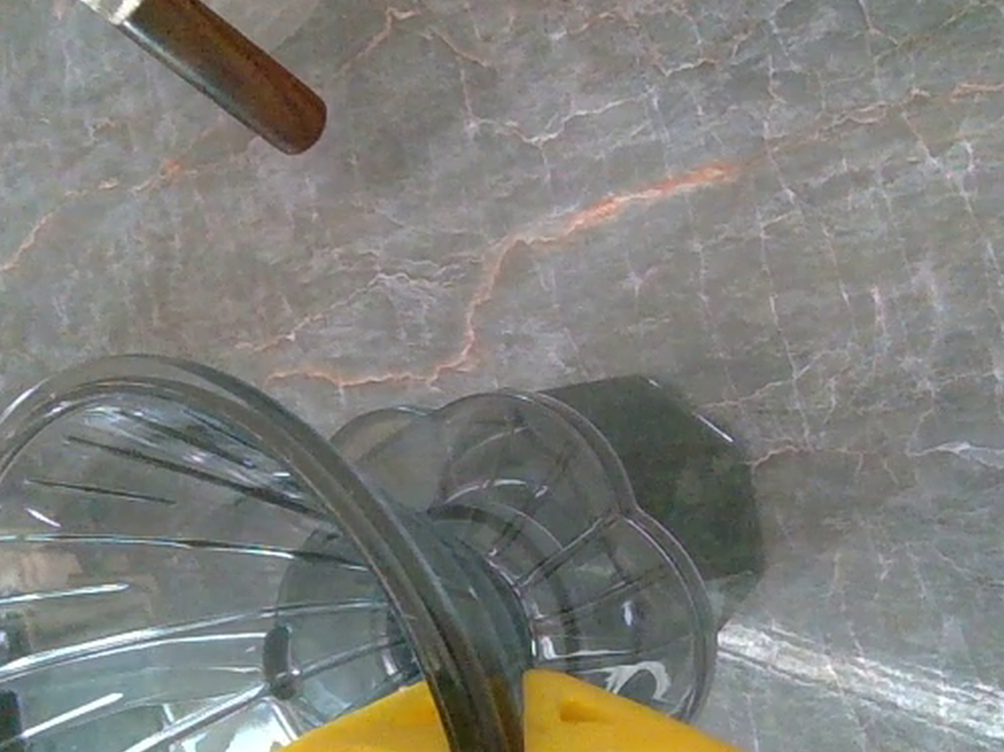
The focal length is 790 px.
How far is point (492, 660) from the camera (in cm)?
7.9
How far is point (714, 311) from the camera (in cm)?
23.1
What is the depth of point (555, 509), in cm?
25.3
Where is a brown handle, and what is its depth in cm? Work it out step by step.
Pixel: (170, 25)
Endpoints: (208, 95), (248, 41)
Size in the image = √((248 − 208)² + (95 − 41)²) = 67 px
Real size ≈ 2.0 cm
Depth = focal length × real size / size in the image = 790 × 2.0 / 67 = 23.6 cm
